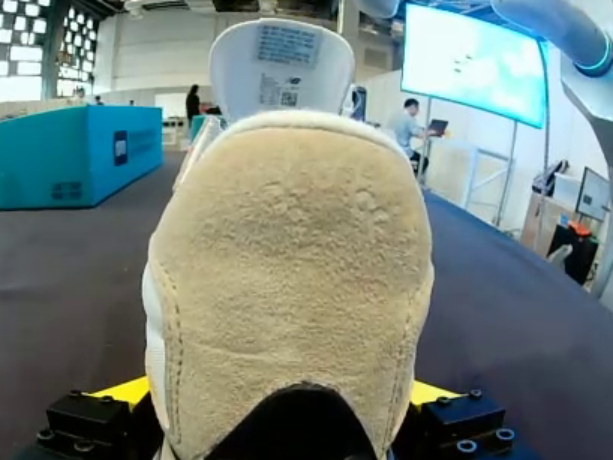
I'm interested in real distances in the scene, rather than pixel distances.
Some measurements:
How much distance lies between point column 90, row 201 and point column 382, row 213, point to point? It comes to 16.4in.
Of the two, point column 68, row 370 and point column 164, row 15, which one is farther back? Point column 164, row 15 is the more distant one.
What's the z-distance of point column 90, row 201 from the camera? 13.8in or so.
